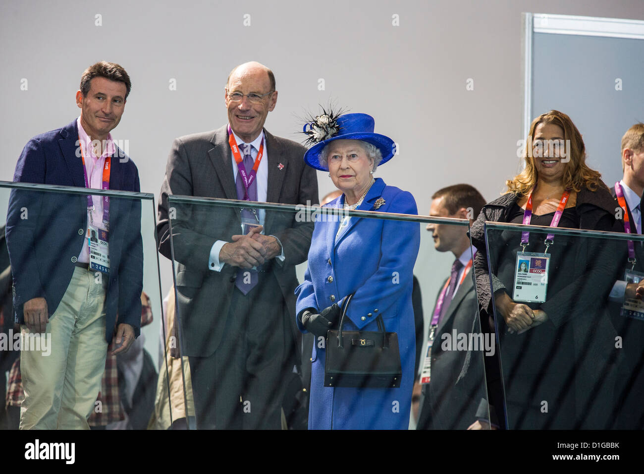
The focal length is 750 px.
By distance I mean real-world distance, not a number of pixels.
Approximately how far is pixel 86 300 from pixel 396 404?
1137 mm

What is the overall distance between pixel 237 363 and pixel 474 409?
880 millimetres

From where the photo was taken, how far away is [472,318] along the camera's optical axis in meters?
2.75

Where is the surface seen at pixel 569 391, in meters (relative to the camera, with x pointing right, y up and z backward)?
(0.94, -0.59, -2.83)

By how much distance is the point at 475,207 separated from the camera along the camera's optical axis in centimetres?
429

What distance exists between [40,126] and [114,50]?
740 millimetres

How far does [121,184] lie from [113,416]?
3.24 feet

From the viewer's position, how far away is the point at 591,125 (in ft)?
18.0

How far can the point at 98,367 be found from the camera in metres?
2.56

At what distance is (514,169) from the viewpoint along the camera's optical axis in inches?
227

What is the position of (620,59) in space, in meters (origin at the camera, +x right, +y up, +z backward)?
(2.21, 1.31, -5.53)

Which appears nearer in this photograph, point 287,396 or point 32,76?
point 287,396

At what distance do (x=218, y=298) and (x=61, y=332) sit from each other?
1.79 ft

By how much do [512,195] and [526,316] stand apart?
627mm

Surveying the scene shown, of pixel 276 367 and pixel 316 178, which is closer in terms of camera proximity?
pixel 276 367

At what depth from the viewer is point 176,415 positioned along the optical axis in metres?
2.51

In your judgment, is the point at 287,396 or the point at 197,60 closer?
the point at 287,396

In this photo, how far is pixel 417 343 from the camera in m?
2.66

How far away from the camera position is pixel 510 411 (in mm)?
2789

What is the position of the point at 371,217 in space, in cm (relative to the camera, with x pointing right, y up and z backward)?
(18, 7, -266)

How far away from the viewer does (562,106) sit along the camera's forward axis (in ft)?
18.1
